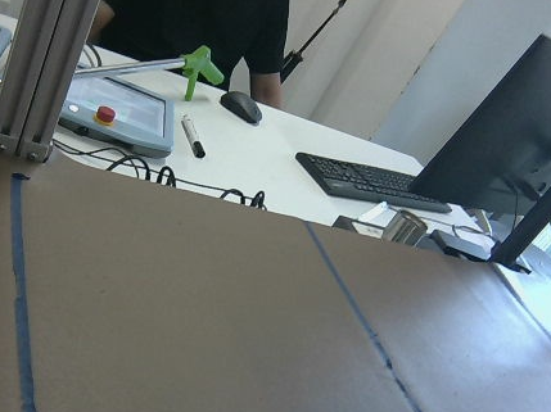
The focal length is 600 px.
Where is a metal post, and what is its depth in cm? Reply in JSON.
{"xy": [44, 48], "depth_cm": 56.7}
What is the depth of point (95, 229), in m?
0.610
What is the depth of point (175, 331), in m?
0.544
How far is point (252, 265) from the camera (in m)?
0.692
